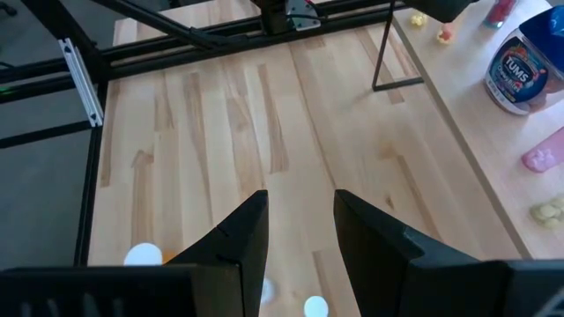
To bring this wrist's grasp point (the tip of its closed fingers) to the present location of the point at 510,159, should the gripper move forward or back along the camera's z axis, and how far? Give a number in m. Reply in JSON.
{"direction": "forward", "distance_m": 0.168}

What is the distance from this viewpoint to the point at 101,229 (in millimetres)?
430

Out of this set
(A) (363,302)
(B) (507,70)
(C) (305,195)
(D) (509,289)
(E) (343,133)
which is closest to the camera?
(D) (509,289)

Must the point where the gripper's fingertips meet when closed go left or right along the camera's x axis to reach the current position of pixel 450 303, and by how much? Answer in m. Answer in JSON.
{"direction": "right", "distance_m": 0.018}

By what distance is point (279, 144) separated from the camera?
1.561 feet

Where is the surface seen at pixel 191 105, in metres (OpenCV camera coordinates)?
(-0.165, -0.096, 0.531)

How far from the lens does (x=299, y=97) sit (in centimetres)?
51.8

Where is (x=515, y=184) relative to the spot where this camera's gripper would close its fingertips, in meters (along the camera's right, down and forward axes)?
(0.209, 0.007, 0.157)

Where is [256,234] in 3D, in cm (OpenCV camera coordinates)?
(-0.6, 2.0, 7.4)

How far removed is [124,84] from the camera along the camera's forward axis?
22.46 inches

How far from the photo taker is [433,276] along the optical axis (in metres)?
0.05

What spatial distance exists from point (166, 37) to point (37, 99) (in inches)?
12.18

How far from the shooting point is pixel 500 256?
1.208 feet

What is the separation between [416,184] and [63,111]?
677 millimetres

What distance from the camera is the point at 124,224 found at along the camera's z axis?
43.1cm

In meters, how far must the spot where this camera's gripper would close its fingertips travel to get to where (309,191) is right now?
0.33

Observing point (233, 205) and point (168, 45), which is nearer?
point (233, 205)

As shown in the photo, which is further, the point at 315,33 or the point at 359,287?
the point at 315,33

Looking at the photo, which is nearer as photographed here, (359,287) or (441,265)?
(441,265)

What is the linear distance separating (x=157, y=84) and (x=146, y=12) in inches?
5.17

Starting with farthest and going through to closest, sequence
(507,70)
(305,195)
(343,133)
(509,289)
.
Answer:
(343,133)
(305,195)
(507,70)
(509,289)

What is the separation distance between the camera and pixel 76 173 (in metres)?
0.60

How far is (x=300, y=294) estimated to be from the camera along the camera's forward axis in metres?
0.37

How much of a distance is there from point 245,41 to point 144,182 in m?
0.33

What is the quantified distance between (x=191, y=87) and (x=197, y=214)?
0.835ft

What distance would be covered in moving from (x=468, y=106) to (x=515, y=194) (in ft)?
0.33

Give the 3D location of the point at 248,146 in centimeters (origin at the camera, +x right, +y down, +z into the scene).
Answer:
(-5.3, -1.8, 47.9)
